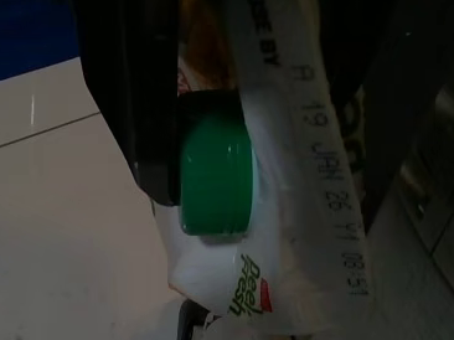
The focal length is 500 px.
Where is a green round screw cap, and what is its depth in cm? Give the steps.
Pixel: (213, 178)
Edge pixels: (217, 114), (217, 233)
Size in the image = 233 - 114 = 119 px
Physical size ≈ 2.0 cm
Distance from the camera = focal length * physical size / size in the image = 500 * 2.0 / 119 = 8.4 cm
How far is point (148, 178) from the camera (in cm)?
8.6
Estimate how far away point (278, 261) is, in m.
0.09
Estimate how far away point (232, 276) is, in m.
0.10
